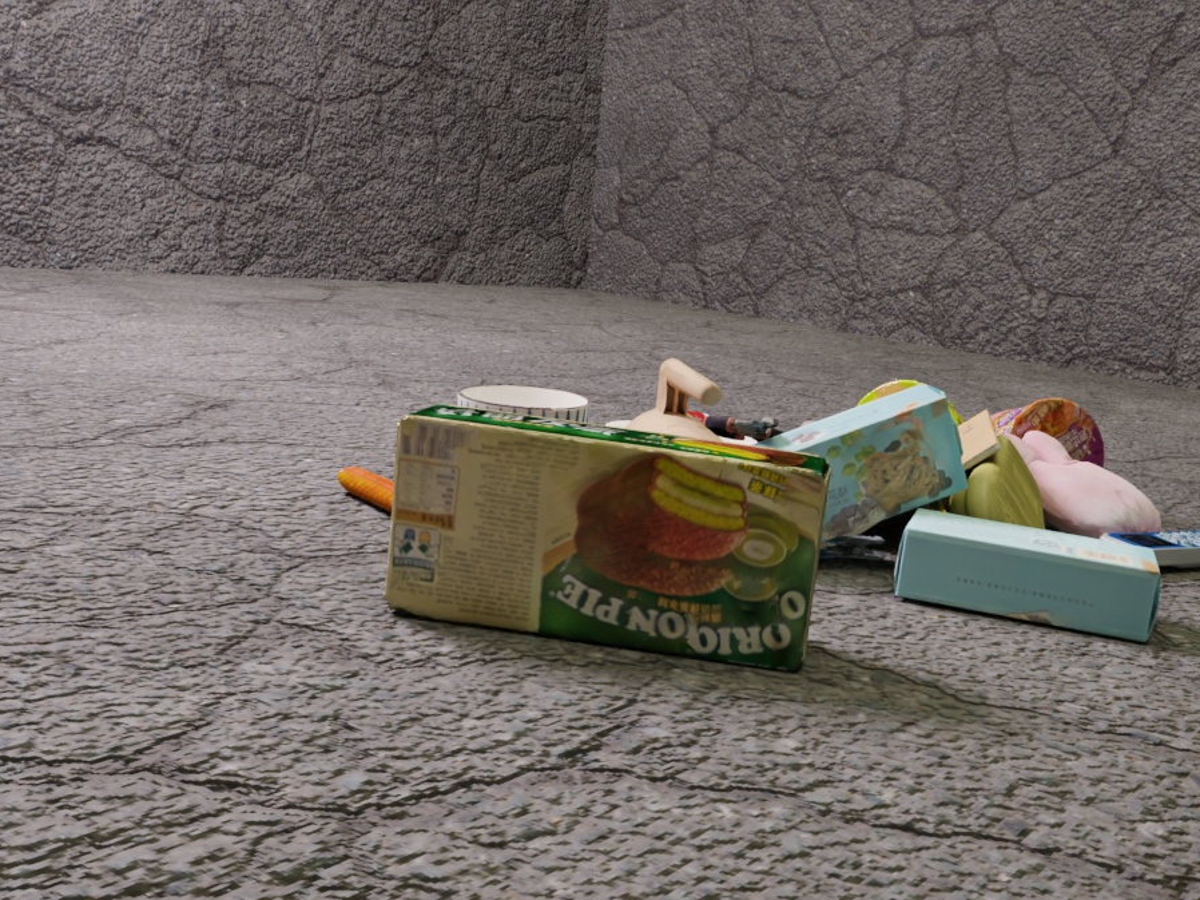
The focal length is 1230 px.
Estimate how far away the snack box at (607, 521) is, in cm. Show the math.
Opposite edges: (390, 512), (816, 569)
True span ≈ 24.4 cm
Span in the image = √((816 − 390)² + (569 − 512)²) = 430 px
Distance from the camera = focal length × true span ÷ span in the image = 1230 × 24.4 ÷ 430 = 69.8 cm
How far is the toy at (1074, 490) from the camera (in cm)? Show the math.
Opposite edges: (1006, 436), (1161, 527)
True span ≈ 16.0 cm
Span in the image = √((1161 − 1006)² + (527 − 436)²) = 180 px
Distance from the camera = focal length × true span ÷ span in the image = 1230 × 16.0 ÷ 180 = 109.3 cm
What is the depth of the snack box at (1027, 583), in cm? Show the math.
Opposite edges: (898, 548), (1159, 596)
True span ≈ 18.3 cm
Span in the image = √((1159 − 898)² + (596 − 548)²) = 265 px
Distance from the camera = focal length × true span ÷ span in the image = 1230 × 18.3 ÷ 265 = 84.9 cm
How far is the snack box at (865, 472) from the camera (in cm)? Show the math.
Opposite edges: (772, 448), (928, 385)
True span ≈ 12.3 cm
Span in the image = √((928 − 772)² + (448 − 385)²) = 168 px
Distance from the camera = focal length × true span ÷ span in the image = 1230 × 12.3 ÷ 168 = 90.1 cm
